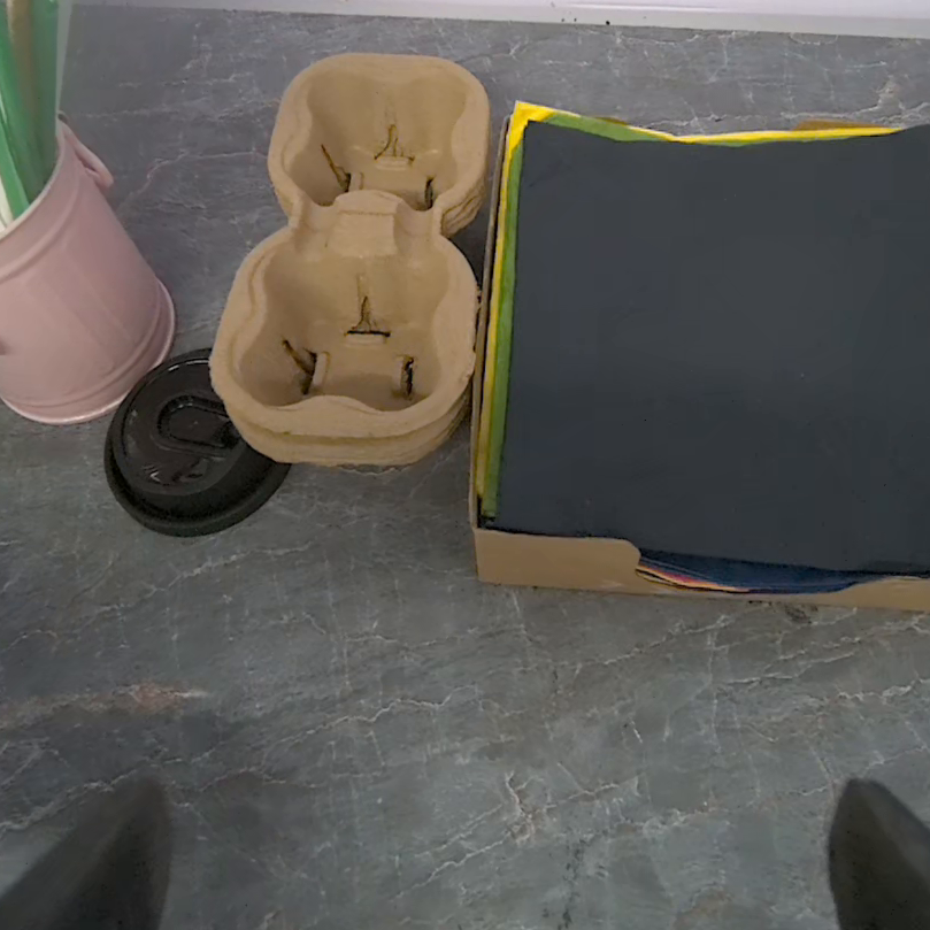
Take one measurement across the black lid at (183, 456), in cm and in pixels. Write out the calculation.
Real span ≈ 8.0 cm
Endpoints: (137, 387), (231, 527)
Span in pixels = √((231 − 137)² + (527 − 387)²) = 169 px
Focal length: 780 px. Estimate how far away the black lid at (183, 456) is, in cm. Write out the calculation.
Distance from the camera = focal length × real span ÷ span in pixels = 780 × 8.0 ÷ 169 = 36.9 cm
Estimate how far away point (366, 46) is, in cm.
50.2
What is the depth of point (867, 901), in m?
0.084
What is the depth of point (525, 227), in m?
0.361
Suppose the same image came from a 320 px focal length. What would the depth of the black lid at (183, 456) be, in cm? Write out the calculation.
Distance from the camera = focal length × real span ÷ span in pixels = 320 × 8.0 ÷ 169 = 15.1 cm
